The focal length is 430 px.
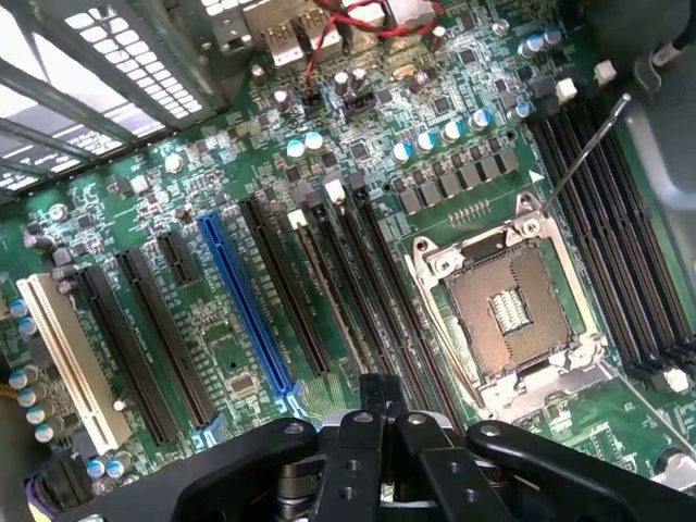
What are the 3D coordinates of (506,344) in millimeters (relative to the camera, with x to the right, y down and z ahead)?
(79, 39, 212)

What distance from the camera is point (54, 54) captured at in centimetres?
11.8

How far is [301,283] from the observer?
20.7 cm

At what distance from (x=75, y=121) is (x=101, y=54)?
43 mm

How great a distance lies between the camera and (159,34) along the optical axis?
0.421ft

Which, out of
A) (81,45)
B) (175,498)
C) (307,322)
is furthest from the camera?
(307,322)

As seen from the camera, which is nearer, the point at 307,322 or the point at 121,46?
the point at 121,46

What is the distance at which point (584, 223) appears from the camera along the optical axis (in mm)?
208

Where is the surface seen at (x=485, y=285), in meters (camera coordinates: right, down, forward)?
(0.068, 0.010, 0.210)

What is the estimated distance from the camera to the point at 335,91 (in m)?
0.204

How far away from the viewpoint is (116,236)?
20.2 centimetres

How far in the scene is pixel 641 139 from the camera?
0.690 ft

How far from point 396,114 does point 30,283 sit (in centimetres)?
18.3

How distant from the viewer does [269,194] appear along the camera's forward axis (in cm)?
20.5

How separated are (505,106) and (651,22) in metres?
0.064

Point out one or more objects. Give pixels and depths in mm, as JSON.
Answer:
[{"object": "empty processor socket", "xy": [512, 315], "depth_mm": 213}]

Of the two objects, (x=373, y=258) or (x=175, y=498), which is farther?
(x=373, y=258)

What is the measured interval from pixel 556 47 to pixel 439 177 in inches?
3.51
